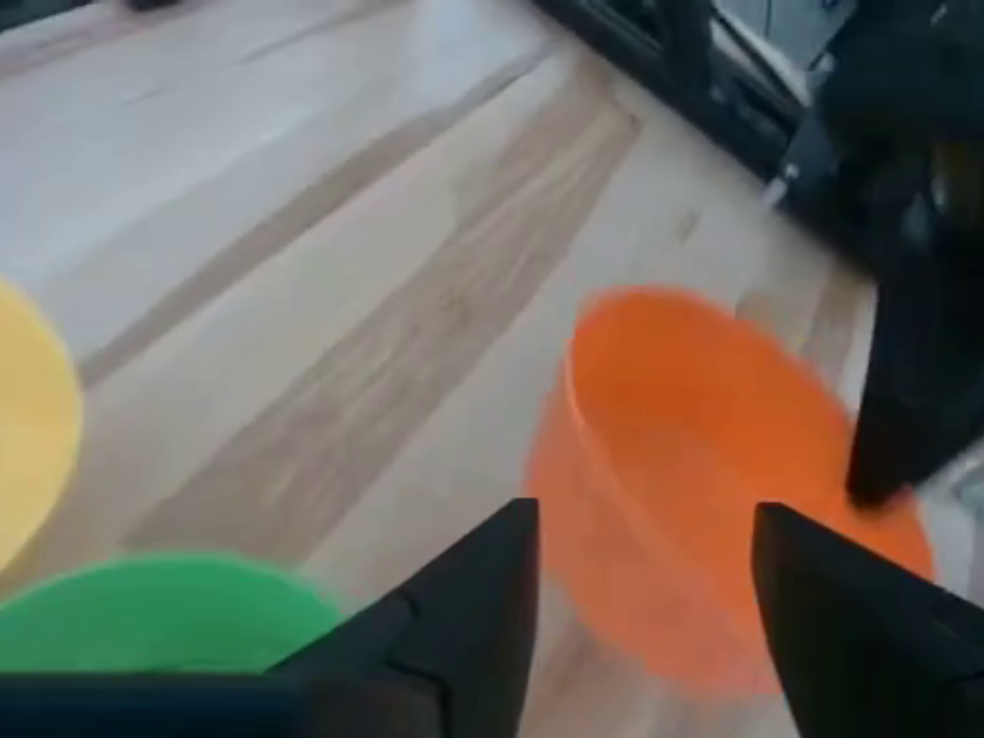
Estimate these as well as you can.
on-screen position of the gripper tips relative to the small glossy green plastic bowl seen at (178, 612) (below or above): Above
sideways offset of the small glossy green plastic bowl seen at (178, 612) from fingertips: 12.3 cm left
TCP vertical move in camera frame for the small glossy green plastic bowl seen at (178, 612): Down
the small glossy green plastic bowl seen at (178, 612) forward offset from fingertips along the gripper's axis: 6.9 cm
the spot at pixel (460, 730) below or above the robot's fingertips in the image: Below
